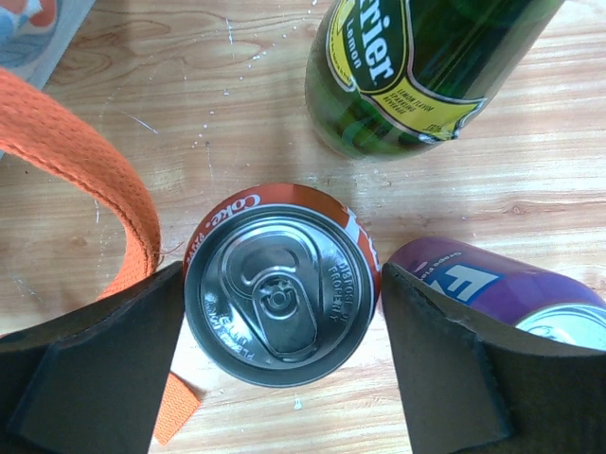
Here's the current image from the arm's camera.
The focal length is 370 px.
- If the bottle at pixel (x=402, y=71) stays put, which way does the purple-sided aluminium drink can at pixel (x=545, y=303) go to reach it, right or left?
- Left.
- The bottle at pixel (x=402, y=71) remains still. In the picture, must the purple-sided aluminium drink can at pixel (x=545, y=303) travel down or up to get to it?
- Up.
